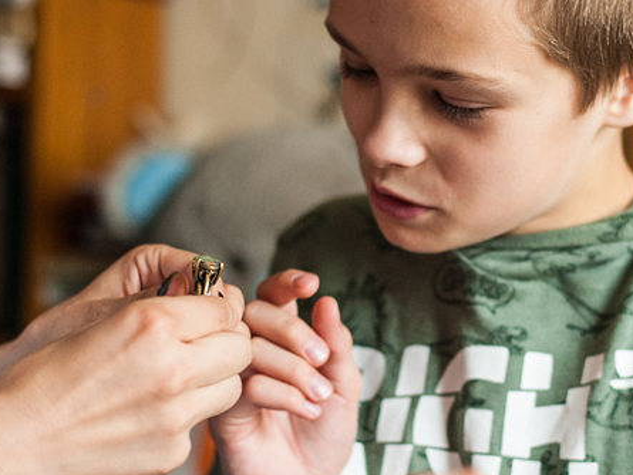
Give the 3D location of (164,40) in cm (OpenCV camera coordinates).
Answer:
(-32, -41, 222)

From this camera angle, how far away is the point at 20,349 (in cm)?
75

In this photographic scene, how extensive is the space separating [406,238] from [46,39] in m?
1.35

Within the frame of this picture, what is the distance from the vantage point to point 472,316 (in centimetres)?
79

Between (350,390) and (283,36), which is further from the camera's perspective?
(283,36)

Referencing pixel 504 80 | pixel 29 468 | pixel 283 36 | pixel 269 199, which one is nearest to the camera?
pixel 29 468

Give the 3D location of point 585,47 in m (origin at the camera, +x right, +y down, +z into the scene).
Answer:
(0.19, -0.14, 0.72)

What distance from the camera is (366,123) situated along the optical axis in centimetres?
74

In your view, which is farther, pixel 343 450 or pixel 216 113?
pixel 216 113

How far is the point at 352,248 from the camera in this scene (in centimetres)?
88

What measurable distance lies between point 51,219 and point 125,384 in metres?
1.49

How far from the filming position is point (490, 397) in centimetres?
76

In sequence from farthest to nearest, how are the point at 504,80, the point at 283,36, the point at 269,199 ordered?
the point at 283,36 > the point at 269,199 > the point at 504,80

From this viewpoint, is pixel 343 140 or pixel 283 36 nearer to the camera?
pixel 343 140

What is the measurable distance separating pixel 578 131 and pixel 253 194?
3.24 ft

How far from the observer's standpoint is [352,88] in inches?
29.7

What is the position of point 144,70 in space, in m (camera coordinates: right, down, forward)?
(-0.35, -0.34, 2.16)

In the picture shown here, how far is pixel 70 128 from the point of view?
6.57 ft

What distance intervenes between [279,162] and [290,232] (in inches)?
30.7

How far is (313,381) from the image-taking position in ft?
2.32

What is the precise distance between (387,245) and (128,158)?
1094 millimetres

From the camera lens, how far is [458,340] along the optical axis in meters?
0.79

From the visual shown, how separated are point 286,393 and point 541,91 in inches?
10.7
